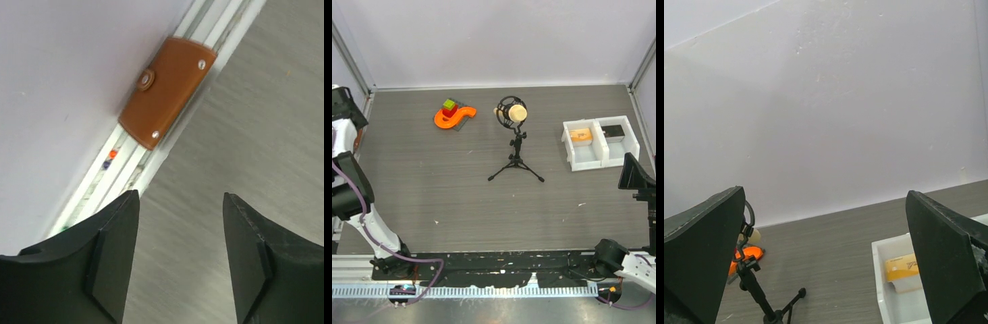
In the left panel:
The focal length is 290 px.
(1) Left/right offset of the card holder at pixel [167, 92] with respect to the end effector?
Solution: 1.2 centimeters to the left
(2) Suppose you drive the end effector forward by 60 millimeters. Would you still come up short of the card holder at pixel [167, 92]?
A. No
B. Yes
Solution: B.
